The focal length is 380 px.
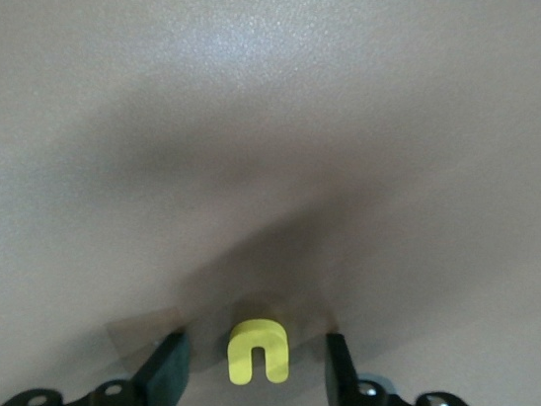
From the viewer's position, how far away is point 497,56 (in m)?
0.125

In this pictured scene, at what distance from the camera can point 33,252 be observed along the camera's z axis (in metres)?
0.142

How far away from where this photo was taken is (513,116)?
130 mm

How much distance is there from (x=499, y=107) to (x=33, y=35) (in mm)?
155

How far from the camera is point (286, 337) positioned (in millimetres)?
151

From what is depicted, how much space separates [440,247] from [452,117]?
4.8 cm

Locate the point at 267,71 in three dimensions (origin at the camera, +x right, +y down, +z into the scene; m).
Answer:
(-0.001, -0.043, 0.126)

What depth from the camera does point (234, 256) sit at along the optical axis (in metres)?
0.142

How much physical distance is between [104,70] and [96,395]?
0.100 m

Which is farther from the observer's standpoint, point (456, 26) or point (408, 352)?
point (408, 352)

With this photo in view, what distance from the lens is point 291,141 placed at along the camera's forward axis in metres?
0.132

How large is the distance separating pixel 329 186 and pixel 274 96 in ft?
0.119

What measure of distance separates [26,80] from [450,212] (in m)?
0.153

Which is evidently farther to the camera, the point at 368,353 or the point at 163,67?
the point at 368,353

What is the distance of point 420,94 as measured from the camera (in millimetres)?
128

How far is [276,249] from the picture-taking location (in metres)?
0.142

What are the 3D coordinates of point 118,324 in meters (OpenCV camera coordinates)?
(-0.059, 0.047, 0.149)

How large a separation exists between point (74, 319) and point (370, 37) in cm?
14.9

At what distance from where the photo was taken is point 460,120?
0.130 meters

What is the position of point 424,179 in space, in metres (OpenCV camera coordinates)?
(0.055, -0.008, 0.135)
